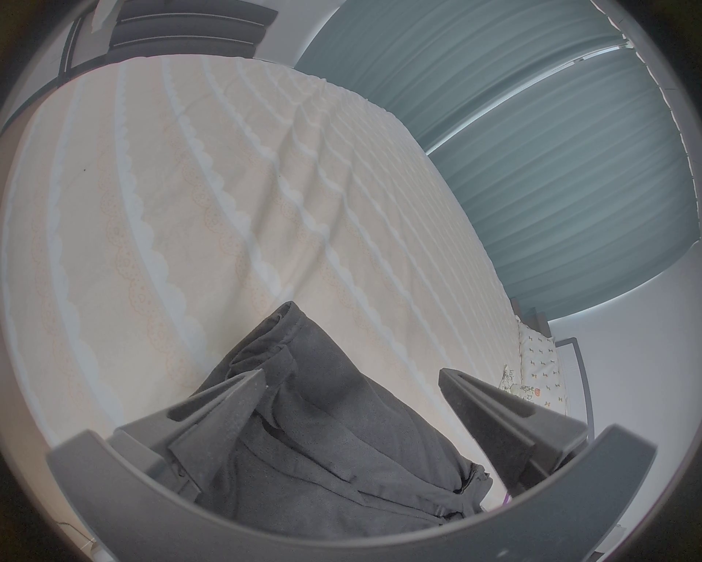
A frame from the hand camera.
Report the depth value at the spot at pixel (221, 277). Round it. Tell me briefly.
Looks like 0.13 m.
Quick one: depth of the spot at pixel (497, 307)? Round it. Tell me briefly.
0.73 m, roughly.
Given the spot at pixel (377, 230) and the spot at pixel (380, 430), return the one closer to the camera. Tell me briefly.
It's the spot at pixel (380, 430).
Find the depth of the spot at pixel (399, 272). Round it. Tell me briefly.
0.28 m, roughly.
